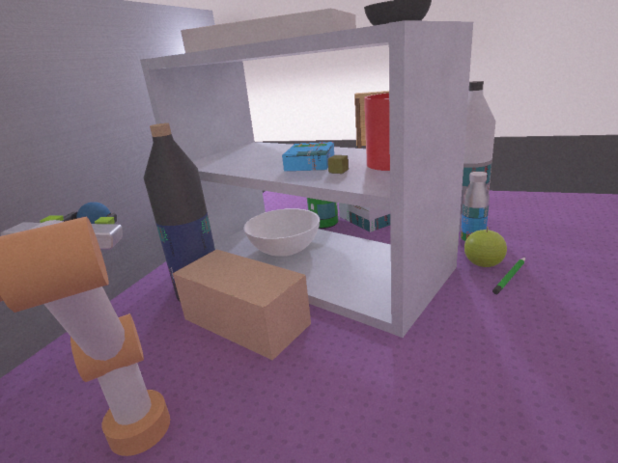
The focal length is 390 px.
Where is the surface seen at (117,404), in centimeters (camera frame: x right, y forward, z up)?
(-20.6, 41.8, -18.6)

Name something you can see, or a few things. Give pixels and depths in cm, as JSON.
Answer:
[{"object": "box", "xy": [244, 301], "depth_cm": 53.4}, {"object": "bowl", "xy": [282, 228], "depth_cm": 88.0}, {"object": "block", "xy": [338, 164], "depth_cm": 60.7}]

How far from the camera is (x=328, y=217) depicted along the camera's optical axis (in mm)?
943

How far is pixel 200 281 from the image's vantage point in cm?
59.3

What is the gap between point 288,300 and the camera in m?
0.56

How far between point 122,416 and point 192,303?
0.715ft

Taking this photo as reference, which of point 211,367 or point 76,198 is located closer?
point 211,367

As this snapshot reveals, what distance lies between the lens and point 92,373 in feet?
1.27

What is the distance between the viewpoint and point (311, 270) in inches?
29.06

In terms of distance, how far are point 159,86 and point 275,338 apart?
506mm

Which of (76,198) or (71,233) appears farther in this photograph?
(76,198)

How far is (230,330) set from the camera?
1.927ft

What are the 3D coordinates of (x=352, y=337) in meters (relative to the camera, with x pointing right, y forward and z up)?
(0.066, 0.581, -0.158)

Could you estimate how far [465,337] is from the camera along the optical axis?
55.8 cm

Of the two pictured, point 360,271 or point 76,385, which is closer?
point 76,385

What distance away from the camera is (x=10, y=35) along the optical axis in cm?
67.5

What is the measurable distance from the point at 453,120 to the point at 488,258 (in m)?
0.27

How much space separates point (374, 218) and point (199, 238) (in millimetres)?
417
